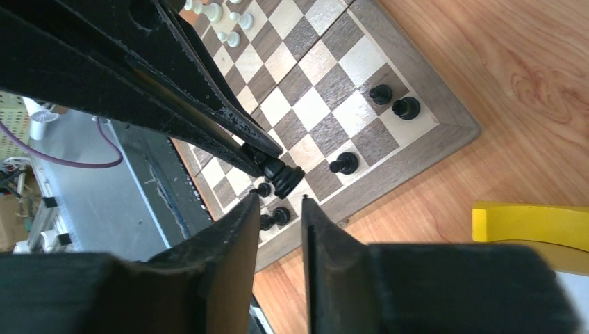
Q1. Find: distance between gripper tips and the curved yellow block at column 553, row 224.
A1. ~7.5 inches

Q2. Find: distance between gripper tips and the board at column 321, row 49.
A2. ~6.7 inches

